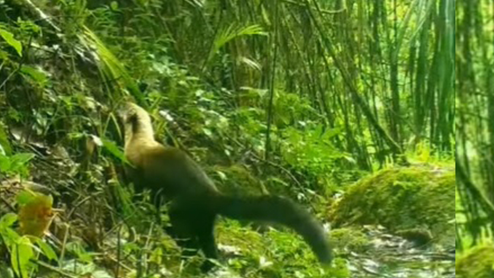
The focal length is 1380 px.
<question>From the camera, how far is the yellow-throated marten at (204,193)? Use cm. Digits only.</question>
<answer>460</answer>
<question>Quick one: depth of the point at (171,19)? Use cm. Digits only.</question>
<answer>466</answer>
<question>how far away is the point at (171,19) from the yellow-throated marten at (204,193)
Use cm. Digits only.</question>
<answer>60</answer>
